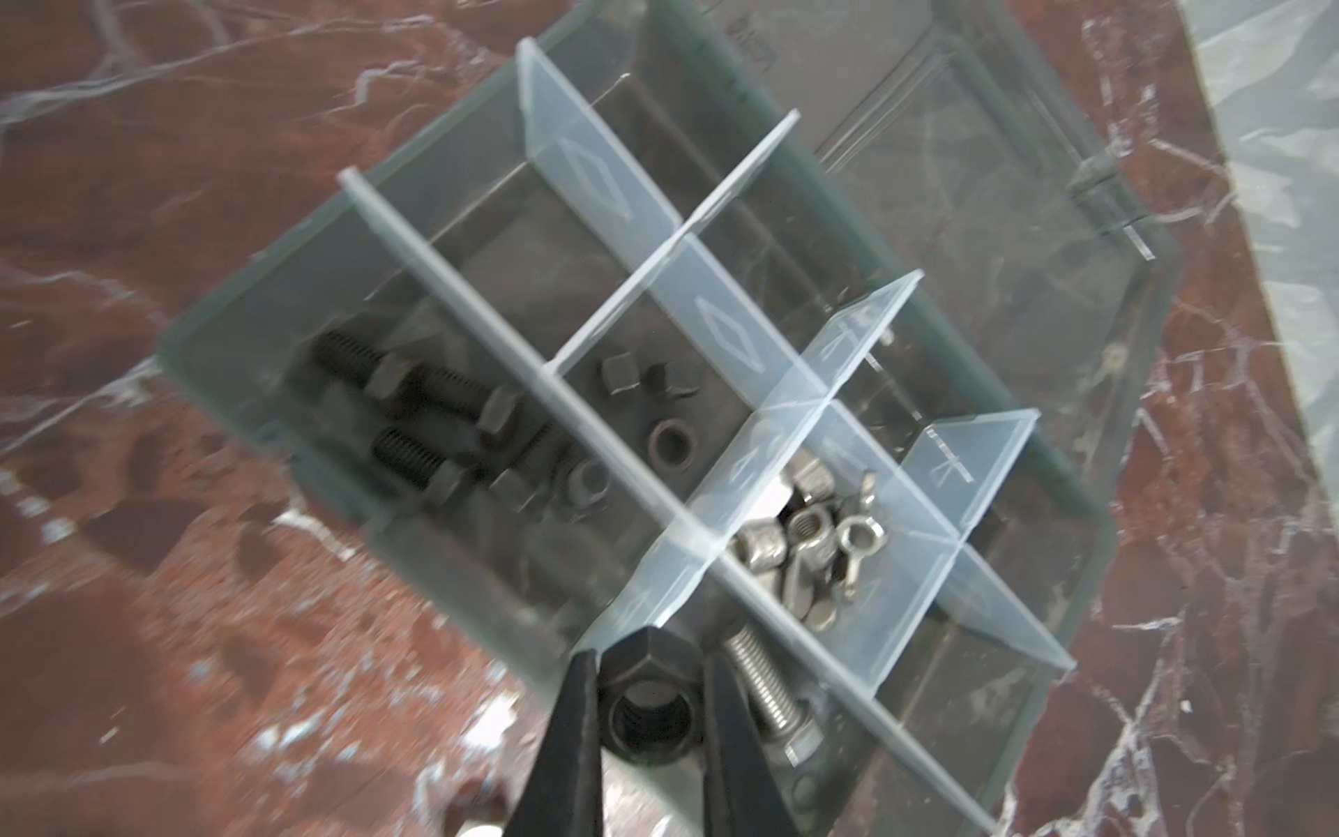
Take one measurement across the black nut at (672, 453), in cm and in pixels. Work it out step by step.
Actual size ≈ 2.2 cm
Edges: (672, 418), (672, 473)
Size in pixels = 473 - 418 = 55 px
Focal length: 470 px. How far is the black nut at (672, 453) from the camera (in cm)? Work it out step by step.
Distance = focal length · actual size / size in pixels = 470 · 2.2 / 55 = 18.8 cm
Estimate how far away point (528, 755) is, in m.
0.179
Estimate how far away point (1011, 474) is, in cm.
22.9
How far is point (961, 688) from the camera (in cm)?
21.1
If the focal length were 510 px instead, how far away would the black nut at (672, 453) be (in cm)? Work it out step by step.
Distance = focal length · actual size / size in pixels = 510 · 2.2 / 55 = 20.4 cm
